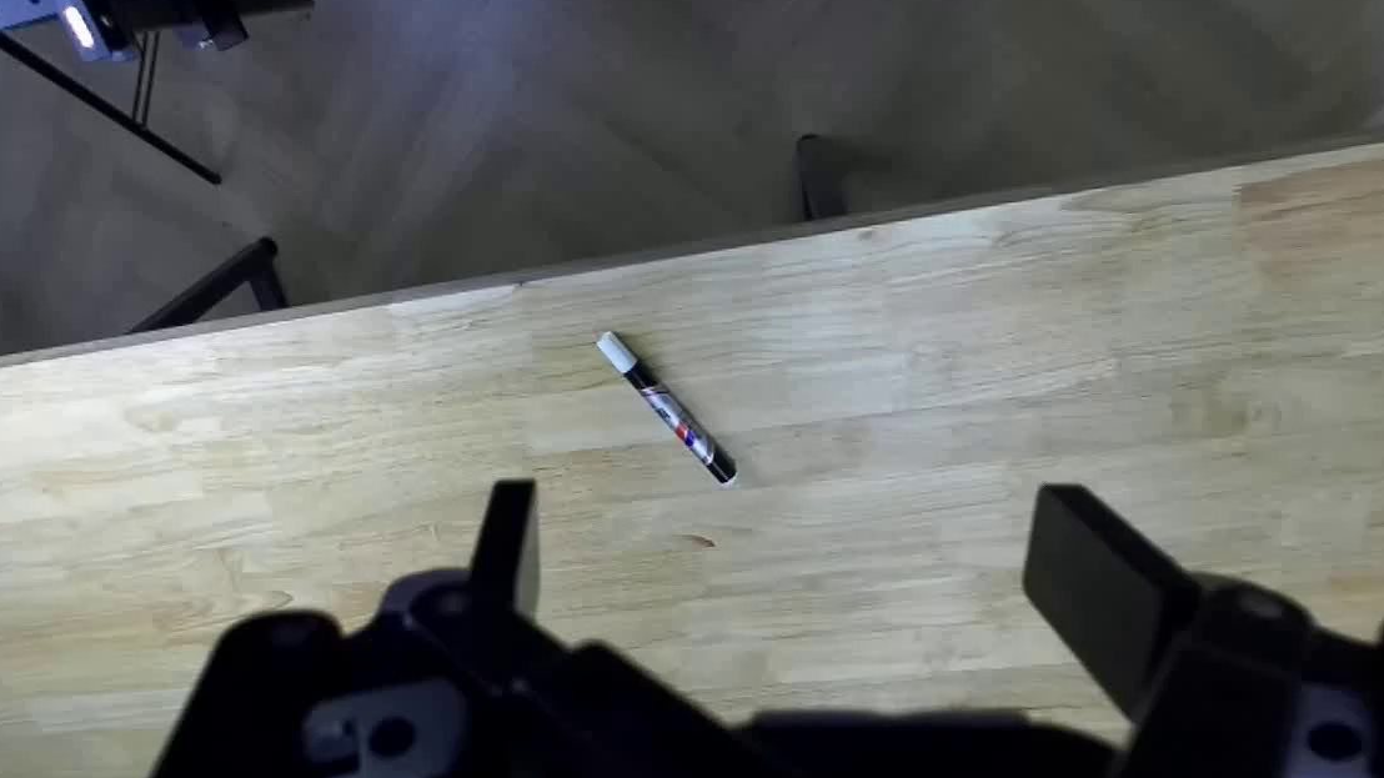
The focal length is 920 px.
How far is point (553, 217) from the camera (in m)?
1.346
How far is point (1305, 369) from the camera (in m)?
0.604
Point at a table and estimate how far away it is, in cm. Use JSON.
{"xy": [187, 550], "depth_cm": 78.8}
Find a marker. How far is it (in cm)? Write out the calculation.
Position in the image: (673, 411)
Endpoints: (601, 336), (733, 479)
Span in the image = √((733 - 601)² + (479 - 336)²) = 195 px
True span ≈ 14.3 cm
Depth = focal length · true span / span in the image = 920 · 14.3 / 195 = 67.5 cm
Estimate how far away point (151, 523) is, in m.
0.777
